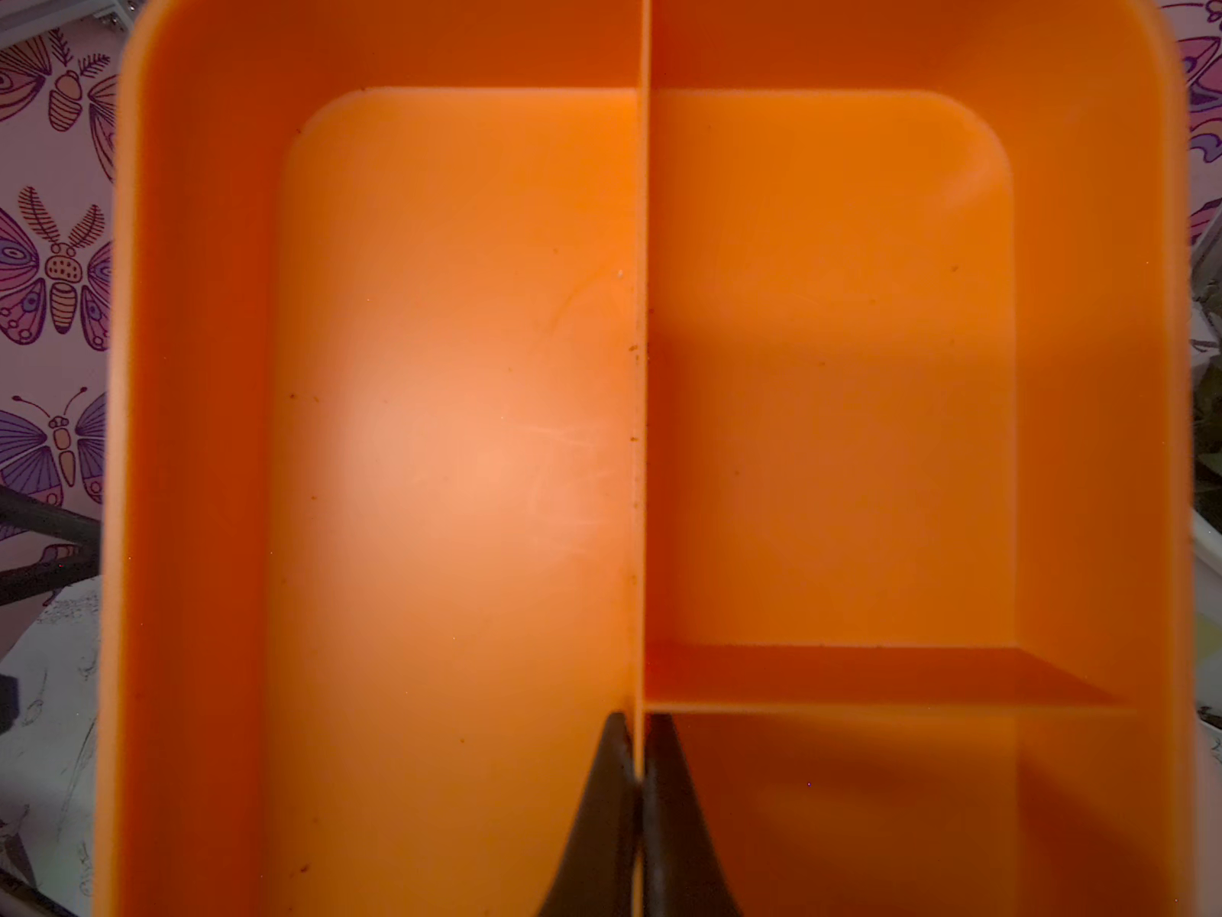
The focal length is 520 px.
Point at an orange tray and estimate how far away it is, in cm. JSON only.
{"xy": [757, 319], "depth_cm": 10.1}
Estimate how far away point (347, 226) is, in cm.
9.9
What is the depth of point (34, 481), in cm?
59.6
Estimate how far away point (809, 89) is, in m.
0.101
